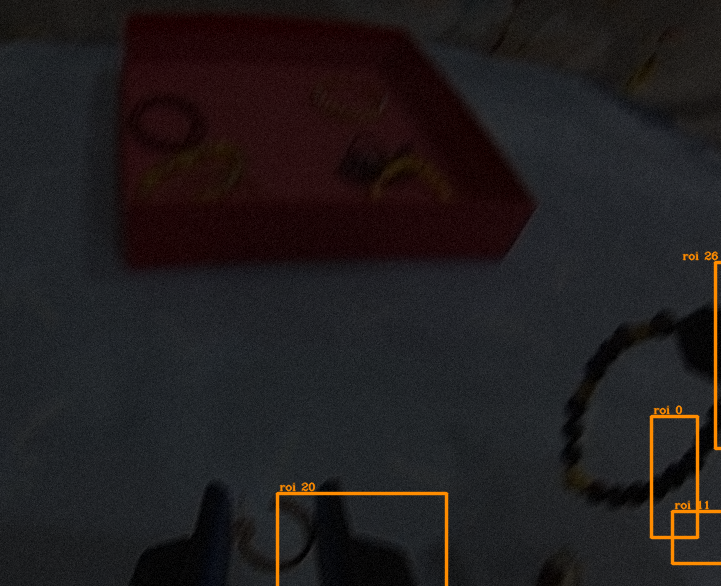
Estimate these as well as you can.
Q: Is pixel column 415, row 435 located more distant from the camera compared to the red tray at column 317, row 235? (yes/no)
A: No
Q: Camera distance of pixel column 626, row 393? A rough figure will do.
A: 12 inches
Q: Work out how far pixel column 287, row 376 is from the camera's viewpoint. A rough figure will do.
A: 10 inches
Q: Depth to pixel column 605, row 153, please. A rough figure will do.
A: 21 inches
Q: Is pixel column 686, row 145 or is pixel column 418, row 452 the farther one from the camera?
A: Pixel column 686, row 145
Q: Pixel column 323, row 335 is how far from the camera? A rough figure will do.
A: 11 inches
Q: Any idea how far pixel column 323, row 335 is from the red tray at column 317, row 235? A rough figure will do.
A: 2 inches
